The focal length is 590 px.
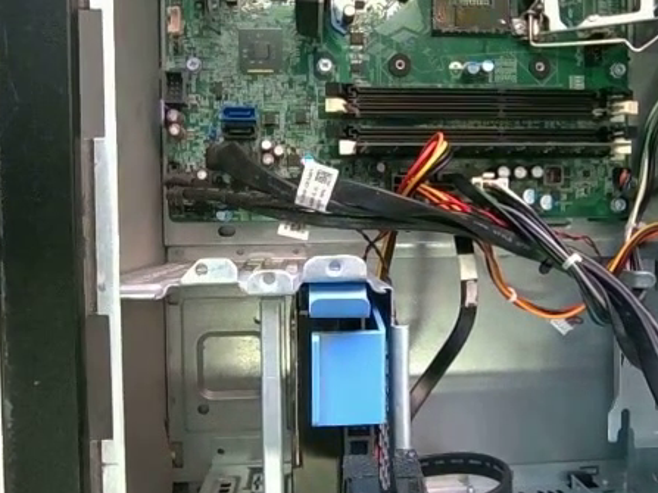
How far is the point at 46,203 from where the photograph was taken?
14.1cm

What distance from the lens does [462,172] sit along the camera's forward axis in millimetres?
300

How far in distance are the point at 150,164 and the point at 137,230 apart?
0.038m

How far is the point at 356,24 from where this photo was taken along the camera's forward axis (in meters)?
0.299

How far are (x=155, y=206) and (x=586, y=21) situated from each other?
0.235 meters

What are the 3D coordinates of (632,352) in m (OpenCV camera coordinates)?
(0.123, 0.043, 0.233)

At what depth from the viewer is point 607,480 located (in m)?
0.323

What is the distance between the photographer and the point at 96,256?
5.85 inches

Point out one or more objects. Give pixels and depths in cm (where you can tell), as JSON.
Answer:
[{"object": "green motherboard", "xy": [408, 30], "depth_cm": 30.0}, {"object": "sleeved black cable loom", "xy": [585, 287]}, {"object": "disk", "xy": [346, 376], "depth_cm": 16.3}]

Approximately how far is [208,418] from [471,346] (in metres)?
0.149

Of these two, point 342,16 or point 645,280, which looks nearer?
point 645,280

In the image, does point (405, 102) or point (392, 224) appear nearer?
point (392, 224)

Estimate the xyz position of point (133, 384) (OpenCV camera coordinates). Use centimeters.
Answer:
(-8.1, 5.7, 24.3)

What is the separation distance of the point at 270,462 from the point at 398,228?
110 millimetres

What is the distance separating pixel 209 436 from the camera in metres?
0.314

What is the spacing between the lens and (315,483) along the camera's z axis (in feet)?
0.552

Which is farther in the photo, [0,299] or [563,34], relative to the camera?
[563,34]

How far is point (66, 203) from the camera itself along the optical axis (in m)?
0.141
